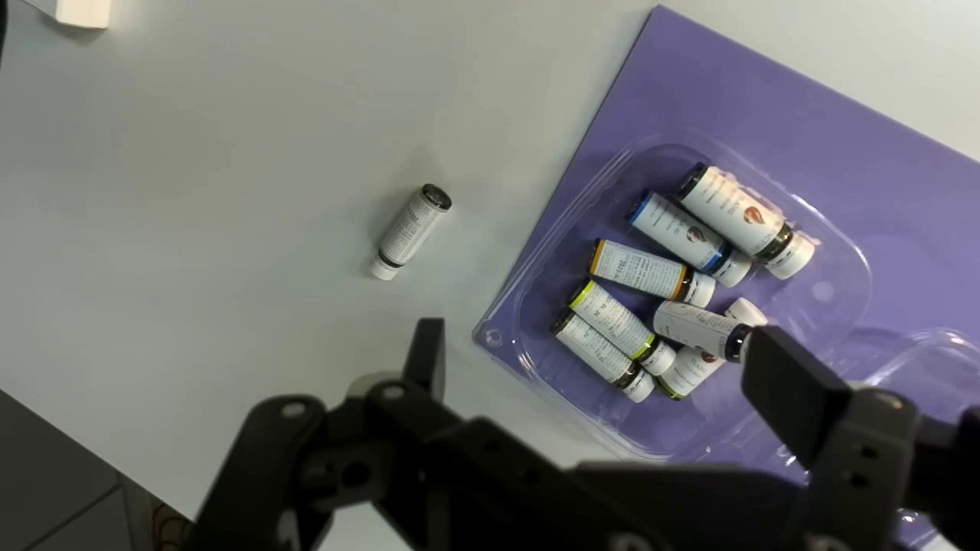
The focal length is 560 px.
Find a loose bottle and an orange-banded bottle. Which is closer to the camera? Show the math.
Loose bottle: at (407, 231), depth ≈ 39.3 cm
Orange-banded bottle: at (637, 269), depth ≈ 35.2 cm
Depths: 35.2 < 39.3
Closer: orange-banded bottle
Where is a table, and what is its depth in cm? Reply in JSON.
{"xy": [229, 229], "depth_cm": 46.6}
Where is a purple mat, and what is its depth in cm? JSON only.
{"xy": [734, 84], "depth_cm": 32.7}
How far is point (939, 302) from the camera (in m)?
0.33
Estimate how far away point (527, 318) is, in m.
0.41
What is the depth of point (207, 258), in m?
0.48
